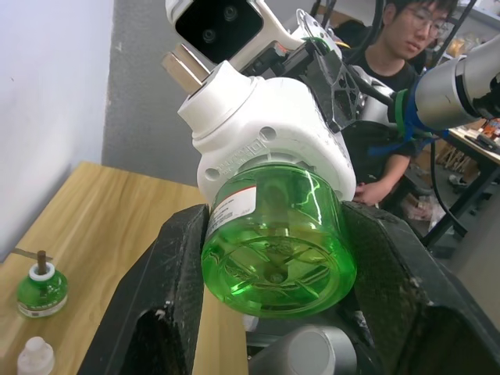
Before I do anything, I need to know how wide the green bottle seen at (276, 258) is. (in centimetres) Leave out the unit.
4.2
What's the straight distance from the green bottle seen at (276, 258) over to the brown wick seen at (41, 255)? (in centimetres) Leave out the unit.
23.7
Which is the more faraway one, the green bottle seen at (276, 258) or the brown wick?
brown wick
